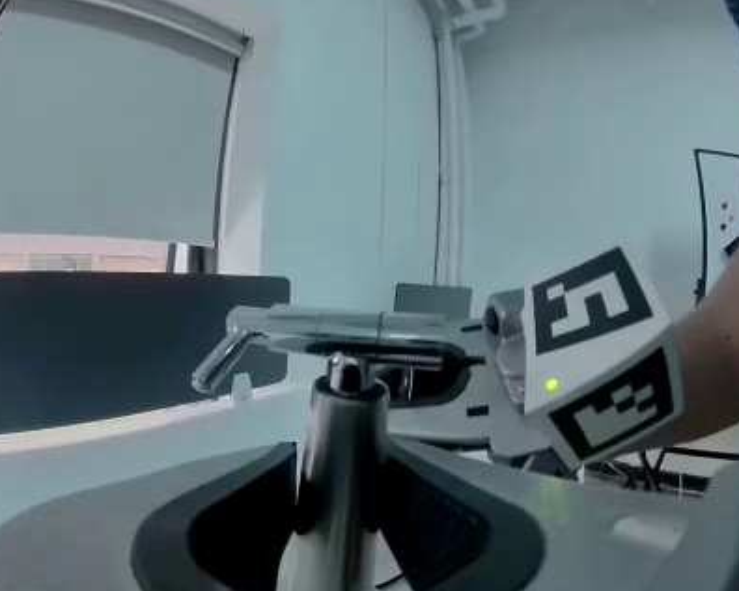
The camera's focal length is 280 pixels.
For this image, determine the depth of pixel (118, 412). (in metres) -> 0.334 m.
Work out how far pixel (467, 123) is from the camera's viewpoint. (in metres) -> 1.601 m.
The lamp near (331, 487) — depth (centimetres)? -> 8.2 cm.
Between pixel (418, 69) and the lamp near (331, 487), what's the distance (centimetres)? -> 177.5 cm.
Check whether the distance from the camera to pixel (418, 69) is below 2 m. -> Yes.
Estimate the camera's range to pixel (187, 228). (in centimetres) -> 66.3 cm.
